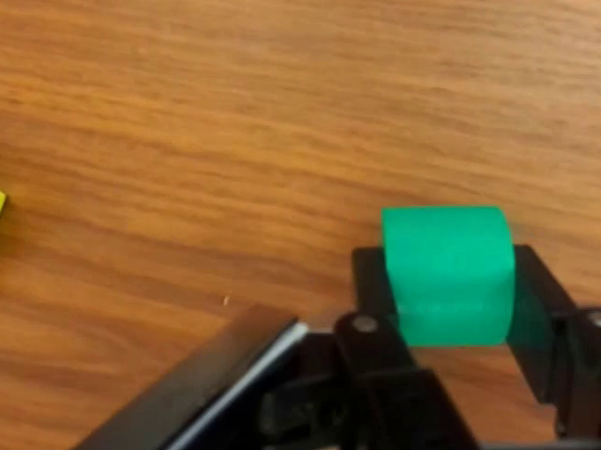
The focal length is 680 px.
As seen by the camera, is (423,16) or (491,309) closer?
(491,309)

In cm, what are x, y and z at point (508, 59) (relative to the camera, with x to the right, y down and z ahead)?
(6.0, -4.7, 19.1)

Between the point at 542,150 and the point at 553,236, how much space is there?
25 mm

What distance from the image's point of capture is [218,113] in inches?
8.13

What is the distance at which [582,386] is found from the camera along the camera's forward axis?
0.11 m

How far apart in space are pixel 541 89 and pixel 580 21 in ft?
0.07

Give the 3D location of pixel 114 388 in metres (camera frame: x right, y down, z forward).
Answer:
(-0.057, 0.051, 0.215)

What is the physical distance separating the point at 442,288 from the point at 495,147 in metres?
0.06

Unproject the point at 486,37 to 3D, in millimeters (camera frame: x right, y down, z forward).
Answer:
(53, -54, 192)

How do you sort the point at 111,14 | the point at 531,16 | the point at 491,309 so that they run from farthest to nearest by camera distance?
the point at 111,14, the point at 531,16, the point at 491,309

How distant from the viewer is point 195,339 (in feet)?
0.69

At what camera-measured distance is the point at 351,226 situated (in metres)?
0.20

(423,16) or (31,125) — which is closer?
(423,16)

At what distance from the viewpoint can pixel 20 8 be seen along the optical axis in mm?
215

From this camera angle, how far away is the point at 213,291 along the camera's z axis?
8.24 inches

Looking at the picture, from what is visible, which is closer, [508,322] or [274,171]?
[508,322]

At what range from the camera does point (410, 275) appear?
15.6cm

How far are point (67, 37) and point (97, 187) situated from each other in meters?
0.05

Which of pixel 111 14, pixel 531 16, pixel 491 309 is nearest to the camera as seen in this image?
pixel 491 309

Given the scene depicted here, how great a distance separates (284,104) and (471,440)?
0.13m

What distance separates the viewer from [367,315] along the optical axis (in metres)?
0.13

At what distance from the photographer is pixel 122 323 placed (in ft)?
0.70

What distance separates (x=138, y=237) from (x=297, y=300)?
53mm
